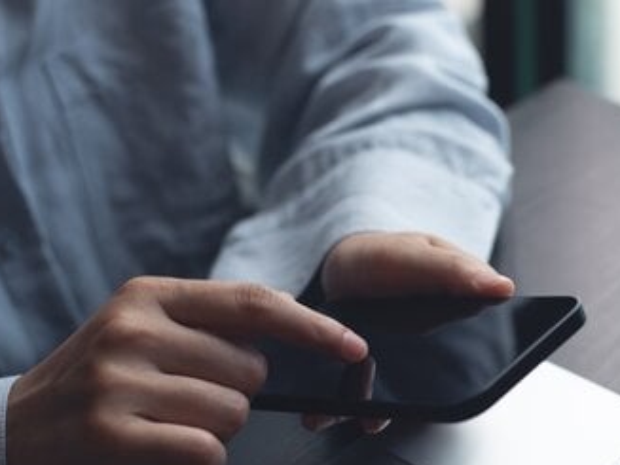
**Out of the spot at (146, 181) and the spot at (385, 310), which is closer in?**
The spot at (385, 310)

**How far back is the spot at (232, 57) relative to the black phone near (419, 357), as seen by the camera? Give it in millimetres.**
277 millimetres

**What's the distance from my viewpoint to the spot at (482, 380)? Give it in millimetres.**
745 millimetres

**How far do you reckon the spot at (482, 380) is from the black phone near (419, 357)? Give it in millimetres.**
34 millimetres

